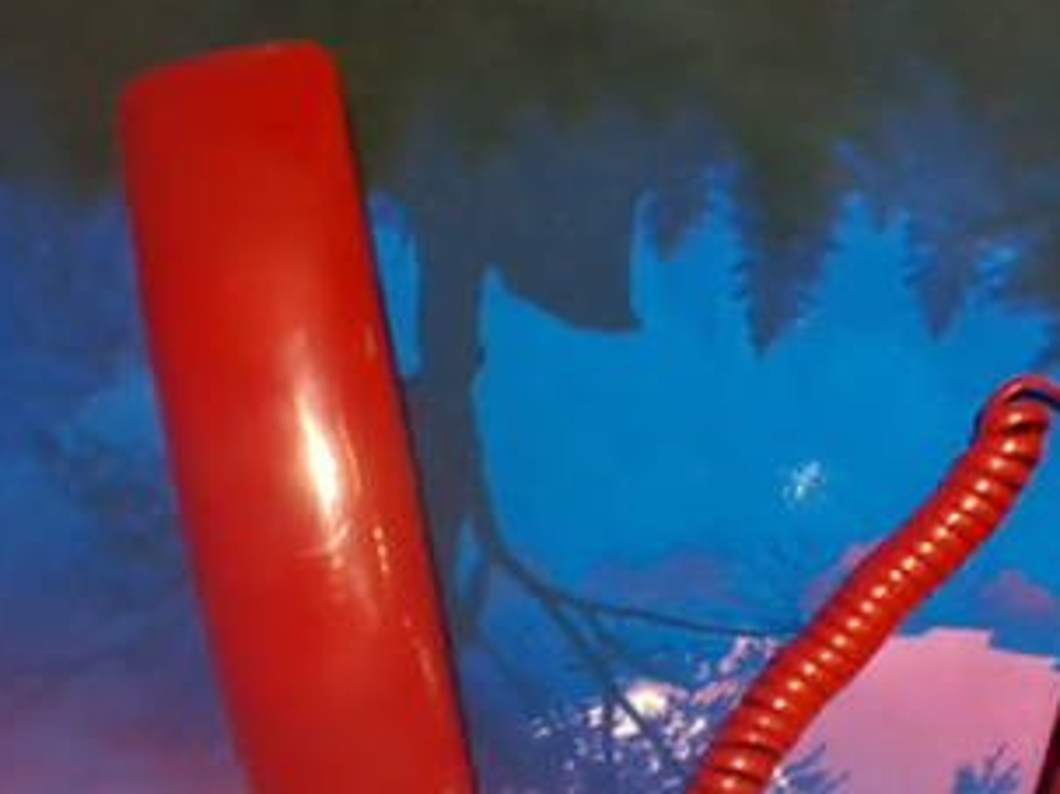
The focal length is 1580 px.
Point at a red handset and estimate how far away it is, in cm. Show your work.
Position in the image: (253, 246)
Endpoints: (182, 534), (415, 489)
Span in the image = √((415 - 182)² + (534 - 489)²) = 237 px
Actual span ≈ 4.8 cm
Depth = focal length · actual span / span in the image = 1580 · 4.8 / 237 = 32.0 cm
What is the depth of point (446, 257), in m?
0.357
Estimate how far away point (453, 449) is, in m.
0.357
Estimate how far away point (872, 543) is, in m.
0.356
